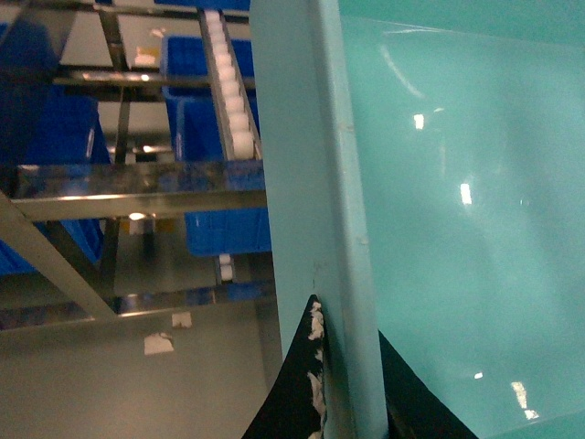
[request] Checking: how far is the spot at x=359, y=248 from my camera right now?
A: 69 millimetres B: 39 millimetres
[reply] A
[request] Estimate depth: the spot at x=442, y=275.
A: 41 millimetres B: 68 millimetres C: 184 millimetres D: 112 millimetres
[reply] C
[request] Compare the depth of the spot at x=99, y=204 and the spot at x=482, y=27. Which is farther?
A: the spot at x=482, y=27 B: the spot at x=99, y=204
[reply] B
[request] How do the spot at x=100, y=203 and the spot at x=527, y=178 compare, which is closer to the camera?
A: the spot at x=100, y=203 B: the spot at x=527, y=178
[reply] B
